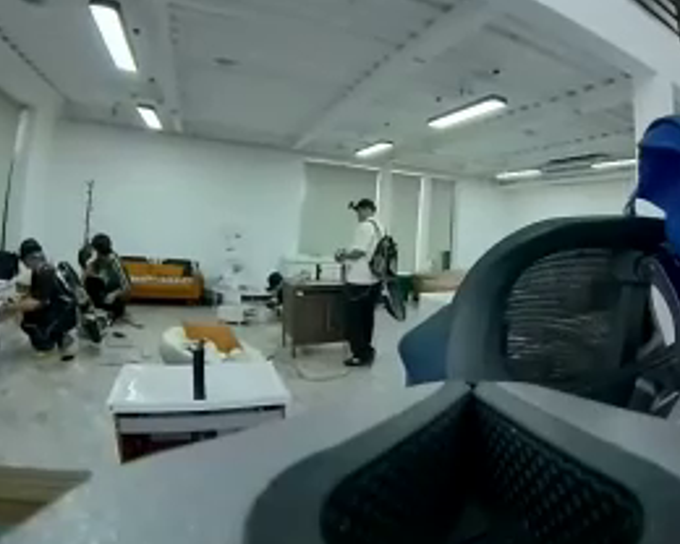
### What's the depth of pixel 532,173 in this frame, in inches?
It's 214.0 inches away.

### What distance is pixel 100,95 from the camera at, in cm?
Estimated at 497.2 centimetres.

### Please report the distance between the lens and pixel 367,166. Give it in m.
The camera is 6.290 metres from pixel 367,166.

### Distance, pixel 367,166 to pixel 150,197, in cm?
Looks like 341.7 centimetres.

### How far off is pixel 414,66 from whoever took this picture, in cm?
That's 284.6 centimetres.

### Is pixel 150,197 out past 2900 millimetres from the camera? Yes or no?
Yes.

